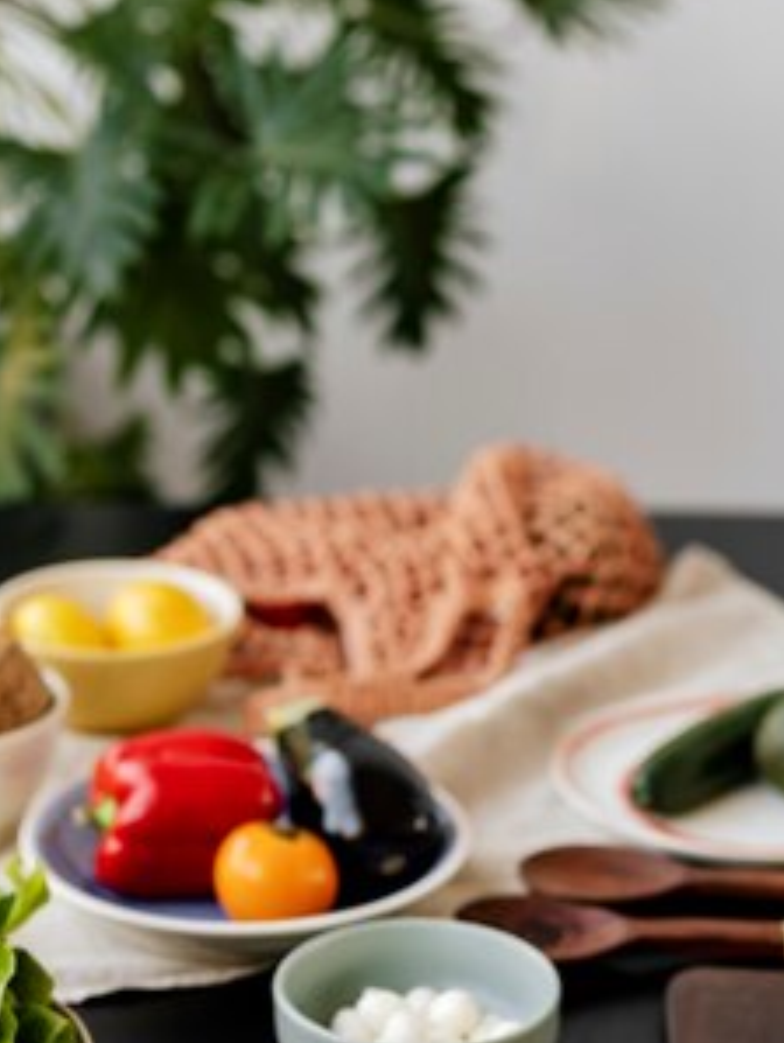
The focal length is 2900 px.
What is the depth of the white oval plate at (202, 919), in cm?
137.9
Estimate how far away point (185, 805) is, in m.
1.400
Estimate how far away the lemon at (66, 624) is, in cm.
163.7
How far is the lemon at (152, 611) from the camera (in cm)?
164.9
